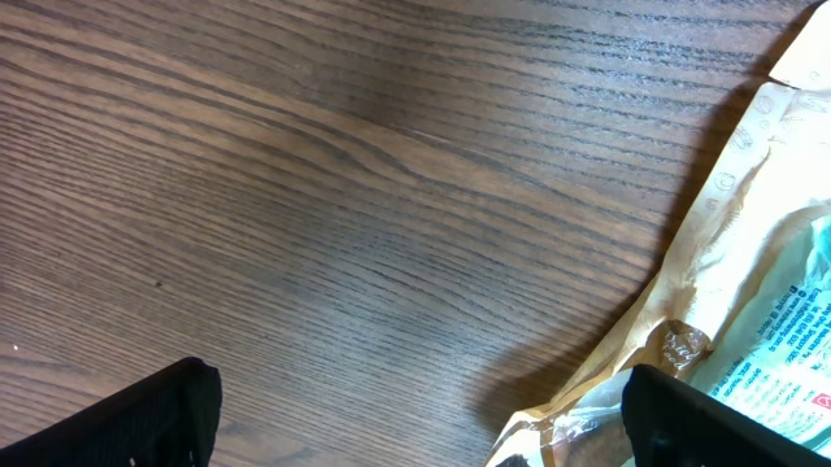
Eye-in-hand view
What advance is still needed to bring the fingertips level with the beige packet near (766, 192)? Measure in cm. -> ~4.9cm.
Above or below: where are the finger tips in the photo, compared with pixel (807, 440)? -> Above.
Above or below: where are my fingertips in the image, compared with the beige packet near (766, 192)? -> Below.
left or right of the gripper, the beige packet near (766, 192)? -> Right.
